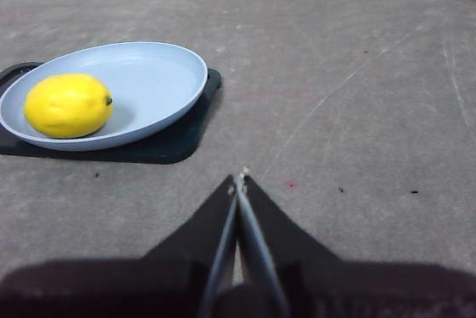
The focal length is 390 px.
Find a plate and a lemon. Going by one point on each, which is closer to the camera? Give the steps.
Plate: pixel (156, 80), depth ≈ 42.6 cm
Lemon: pixel (68, 106), depth ≈ 32.1 cm
Depths: 32.1 < 42.6
Closer: lemon
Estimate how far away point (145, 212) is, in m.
0.288
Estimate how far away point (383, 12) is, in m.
0.603
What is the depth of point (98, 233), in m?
0.274
